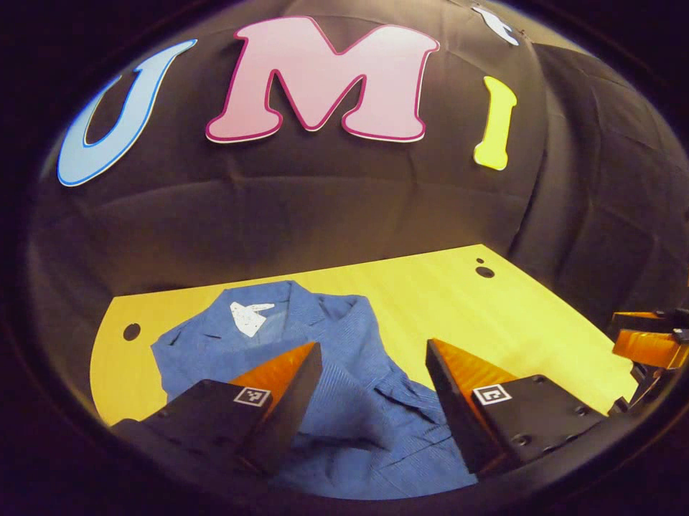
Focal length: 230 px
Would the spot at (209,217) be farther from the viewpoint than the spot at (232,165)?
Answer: Yes.
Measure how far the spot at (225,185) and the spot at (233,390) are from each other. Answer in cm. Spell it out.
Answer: Thirty-six centimetres.
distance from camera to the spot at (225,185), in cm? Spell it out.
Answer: Thirty-three centimetres.
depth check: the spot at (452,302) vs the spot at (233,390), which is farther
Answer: The spot at (452,302).
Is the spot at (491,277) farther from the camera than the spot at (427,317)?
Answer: Yes.
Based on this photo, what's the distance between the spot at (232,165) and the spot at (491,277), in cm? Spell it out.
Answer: Sixty-one centimetres.
